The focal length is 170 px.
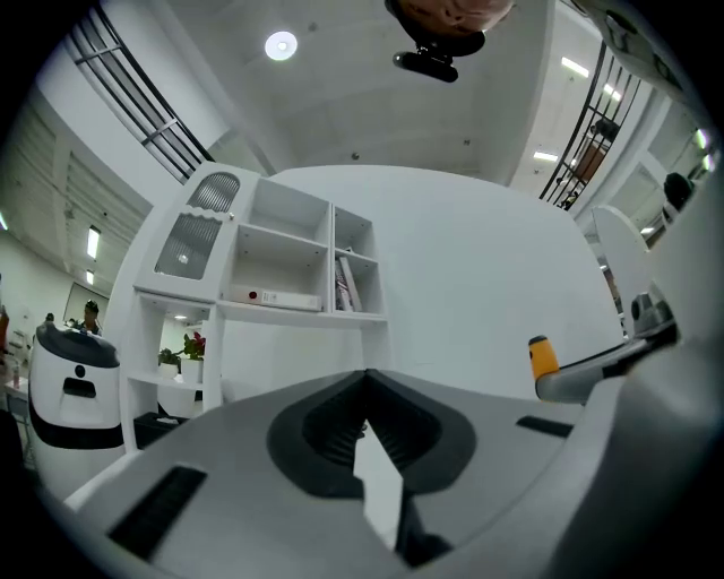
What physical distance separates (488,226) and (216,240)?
1688 millimetres

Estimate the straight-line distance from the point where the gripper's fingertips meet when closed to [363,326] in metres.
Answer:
0.775

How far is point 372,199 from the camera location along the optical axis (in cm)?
146.4

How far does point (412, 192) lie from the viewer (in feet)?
4.644

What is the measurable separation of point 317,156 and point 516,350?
5.104 m

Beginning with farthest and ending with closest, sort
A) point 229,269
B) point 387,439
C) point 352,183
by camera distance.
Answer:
1. point 352,183
2. point 229,269
3. point 387,439

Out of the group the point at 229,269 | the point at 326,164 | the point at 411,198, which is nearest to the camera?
the point at 229,269

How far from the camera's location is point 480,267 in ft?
3.412

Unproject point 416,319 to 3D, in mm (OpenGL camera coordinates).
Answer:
(332, -180, -997)

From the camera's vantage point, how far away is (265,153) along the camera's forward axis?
257.0 centimetres

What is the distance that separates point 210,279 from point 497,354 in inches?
54.79

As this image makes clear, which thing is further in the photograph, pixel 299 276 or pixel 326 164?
pixel 326 164

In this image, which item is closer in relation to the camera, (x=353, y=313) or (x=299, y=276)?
(x=353, y=313)

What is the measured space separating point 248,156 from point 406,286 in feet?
13.767

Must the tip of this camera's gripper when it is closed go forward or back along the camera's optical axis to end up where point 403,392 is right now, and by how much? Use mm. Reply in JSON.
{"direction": "back", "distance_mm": 33}

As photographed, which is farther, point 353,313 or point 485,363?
point 485,363

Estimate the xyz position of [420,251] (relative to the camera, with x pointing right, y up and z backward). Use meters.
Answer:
(0.417, 0.274, -1.169)

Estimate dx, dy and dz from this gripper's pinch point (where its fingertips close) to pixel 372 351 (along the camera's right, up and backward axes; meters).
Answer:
(0.047, -0.260, -0.731)

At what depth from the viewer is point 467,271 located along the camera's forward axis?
1046mm

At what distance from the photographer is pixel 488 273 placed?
1014 mm

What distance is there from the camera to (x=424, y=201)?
52.95 inches

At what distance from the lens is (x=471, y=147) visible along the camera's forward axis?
11.403 ft

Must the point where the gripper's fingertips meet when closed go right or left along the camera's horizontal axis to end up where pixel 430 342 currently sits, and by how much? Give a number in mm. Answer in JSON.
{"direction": "right", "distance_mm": 389}

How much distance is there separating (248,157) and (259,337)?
12.794 feet

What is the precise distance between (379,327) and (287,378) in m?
0.721

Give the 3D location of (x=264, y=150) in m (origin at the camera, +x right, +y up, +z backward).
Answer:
(-1.914, 2.728, -2.524)

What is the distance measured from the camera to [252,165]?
2.899 m
